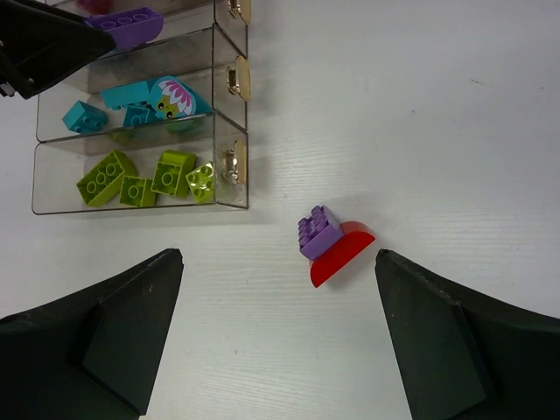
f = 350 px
If I tell someone to run a cable straight from the camera to one object, which needs less cable, the purple brick @ column 319, row 232 or the lime green brick @ column 100, row 185? Answer: the purple brick
Leave the rightmost of the two items and take the other. Which one gets taken, the lime green brick @ column 100, row 185 or the purple brick @ column 319, row 232? Answer: the lime green brick
Would it be correct to say the purple brick @ column 319, row 232 sits farther from the lens than the lime green brick @ column 100, row 185? Answer: no
Coming at the lime green brick @ column 100, row 185 from the side opposite the purple brick @ column 319, row 232: is that the right or left in the camera image? Answer: left
